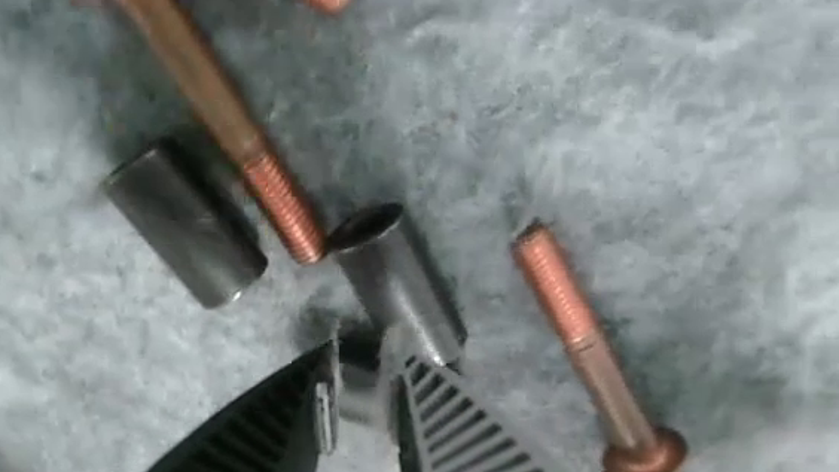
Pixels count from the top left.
- Need to know how long the dark metal sleeve located at x=192, y=227 is before moving on. (in inches)
- around 1.4 inches
- the dark metal sleeve located at x=192, y=227, width
(in inches)
- around 0.7 inches
- Depth of the dark metal sleeve located at x=192, y=227 from the viewer in inches?
- around 5.6 inches
- Estimate depth: the copper bolt located at x=646, y=454. (in inches)
- around 6.4 inches
